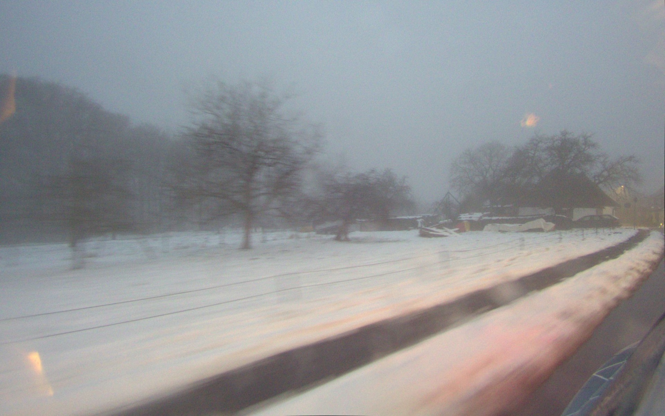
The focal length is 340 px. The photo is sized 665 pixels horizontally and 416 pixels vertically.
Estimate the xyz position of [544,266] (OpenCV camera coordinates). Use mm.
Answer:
(4928, 1362, 7824)

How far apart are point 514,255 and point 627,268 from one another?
85.9 inches

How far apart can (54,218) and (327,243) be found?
528 inches

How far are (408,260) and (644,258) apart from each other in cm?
615

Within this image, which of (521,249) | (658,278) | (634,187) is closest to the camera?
(658,278)

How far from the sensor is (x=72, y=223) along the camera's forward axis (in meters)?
11.9

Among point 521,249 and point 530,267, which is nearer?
point 530,267

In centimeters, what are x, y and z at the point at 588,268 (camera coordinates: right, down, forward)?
(602, 143, 796)

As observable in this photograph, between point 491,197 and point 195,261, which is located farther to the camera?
point 491,197

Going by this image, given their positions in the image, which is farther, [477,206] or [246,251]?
[477,206]

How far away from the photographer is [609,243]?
511 inches

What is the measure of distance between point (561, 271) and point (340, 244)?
1305 cm

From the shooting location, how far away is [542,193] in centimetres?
3625

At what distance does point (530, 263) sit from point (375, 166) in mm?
17704

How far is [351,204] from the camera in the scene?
23503mm

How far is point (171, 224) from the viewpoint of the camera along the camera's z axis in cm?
1669

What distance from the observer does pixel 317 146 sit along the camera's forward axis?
17.8 metres

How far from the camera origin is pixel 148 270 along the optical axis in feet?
37.4

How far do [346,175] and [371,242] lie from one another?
15.2 feet

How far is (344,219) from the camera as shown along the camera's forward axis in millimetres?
24409

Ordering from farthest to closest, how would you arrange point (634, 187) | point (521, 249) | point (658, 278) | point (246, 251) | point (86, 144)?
1. point (634, 187)
2. point (246, 251)
3. point (86, 144)
4. point (521, 249)
5. point (658, 278)

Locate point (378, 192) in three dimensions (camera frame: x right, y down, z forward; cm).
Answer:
(355, -76, 2446)

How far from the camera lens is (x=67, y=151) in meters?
11.6
